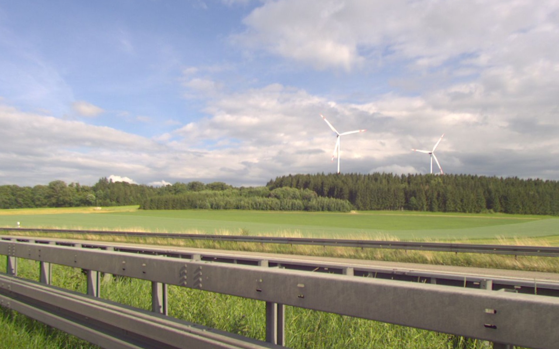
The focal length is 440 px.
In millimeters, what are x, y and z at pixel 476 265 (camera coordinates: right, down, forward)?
(6715, 2999, 14444)

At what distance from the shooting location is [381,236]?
18120 mm

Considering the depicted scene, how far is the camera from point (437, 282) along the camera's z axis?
35.1 ft

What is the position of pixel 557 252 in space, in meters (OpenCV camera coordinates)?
(8.67, 2.36, 13.17)

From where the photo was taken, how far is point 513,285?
10100mm

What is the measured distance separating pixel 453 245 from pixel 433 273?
352 cm

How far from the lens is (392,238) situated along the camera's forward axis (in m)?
18.0

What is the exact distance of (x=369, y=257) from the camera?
684 inches

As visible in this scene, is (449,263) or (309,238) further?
(309,238)

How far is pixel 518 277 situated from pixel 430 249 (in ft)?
15.3

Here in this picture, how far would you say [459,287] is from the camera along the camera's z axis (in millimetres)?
9973

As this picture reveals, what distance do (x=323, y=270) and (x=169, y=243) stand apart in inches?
632

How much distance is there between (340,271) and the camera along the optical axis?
13206 mm

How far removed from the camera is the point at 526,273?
12640 mm

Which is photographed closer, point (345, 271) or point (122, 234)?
point (345, 271)

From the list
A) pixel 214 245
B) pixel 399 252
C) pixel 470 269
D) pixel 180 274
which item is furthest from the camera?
pixel 214 245

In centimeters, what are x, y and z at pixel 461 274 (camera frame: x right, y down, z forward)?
(525, 280, 1225)

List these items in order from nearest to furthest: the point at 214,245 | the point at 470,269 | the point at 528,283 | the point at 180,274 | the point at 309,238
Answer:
the point at 528,283, the point at 180,274, the point at 470,269, the point at 309,238, the point at 214,245

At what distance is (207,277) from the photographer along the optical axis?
12141 millimetres

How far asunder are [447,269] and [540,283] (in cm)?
368

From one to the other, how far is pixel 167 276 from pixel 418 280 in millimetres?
7183

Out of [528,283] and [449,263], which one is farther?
[449,263]

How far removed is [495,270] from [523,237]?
1.73m
